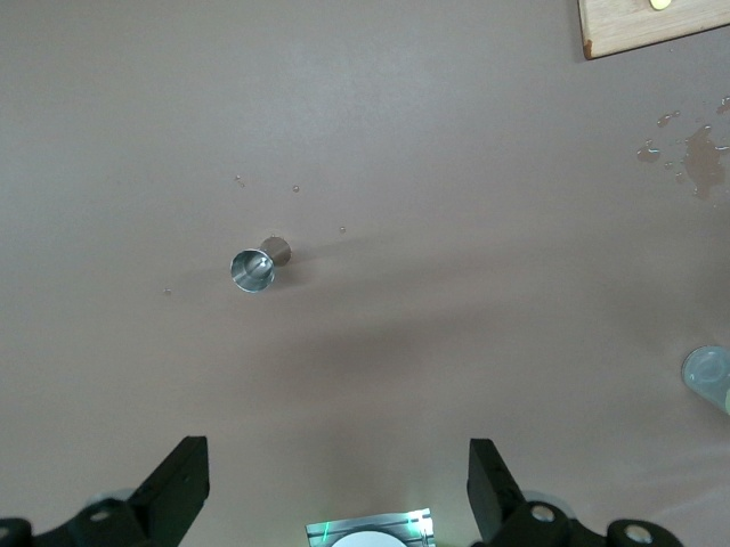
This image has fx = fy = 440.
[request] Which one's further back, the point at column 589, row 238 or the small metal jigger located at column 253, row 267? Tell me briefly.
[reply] The point at column 589, row 238 is deeper.
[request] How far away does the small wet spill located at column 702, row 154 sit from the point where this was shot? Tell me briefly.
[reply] The camera is 55.5cm from the small wet spill located at column 702, row 154.
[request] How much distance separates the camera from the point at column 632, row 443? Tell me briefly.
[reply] 65.3cm from the camera.
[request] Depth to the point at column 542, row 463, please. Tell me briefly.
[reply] Approximately 66.2cm.
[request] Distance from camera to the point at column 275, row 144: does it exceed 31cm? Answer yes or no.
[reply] Yes
